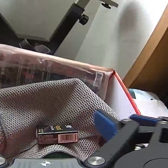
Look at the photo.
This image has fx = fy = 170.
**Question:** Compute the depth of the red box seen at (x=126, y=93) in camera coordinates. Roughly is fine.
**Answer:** Roughly 0.36m from the viewpoint.

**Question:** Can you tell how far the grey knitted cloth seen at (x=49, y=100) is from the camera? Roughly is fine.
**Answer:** Roughly 0.29m from the viewpoint.

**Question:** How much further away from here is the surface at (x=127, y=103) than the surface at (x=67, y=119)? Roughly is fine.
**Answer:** The gap is 0.05m.

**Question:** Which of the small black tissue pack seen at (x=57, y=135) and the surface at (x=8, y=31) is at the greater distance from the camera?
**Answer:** The surface at (x=8, y=31) sits farther back.

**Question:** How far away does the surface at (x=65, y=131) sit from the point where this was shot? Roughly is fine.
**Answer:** Depth: 0.26m.

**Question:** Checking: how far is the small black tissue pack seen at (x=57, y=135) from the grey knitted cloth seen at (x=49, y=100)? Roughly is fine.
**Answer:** Around 0.07m.

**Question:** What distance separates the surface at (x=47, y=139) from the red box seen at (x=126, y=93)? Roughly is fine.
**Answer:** About 0.20m.

